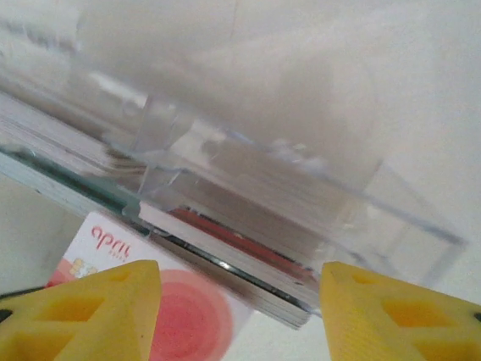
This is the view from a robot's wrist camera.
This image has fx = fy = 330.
Question: What is the Euclidean distance from the gripper fingertips to the white card at pixel 190,319 in m? Digits only.
Answer: 0.061

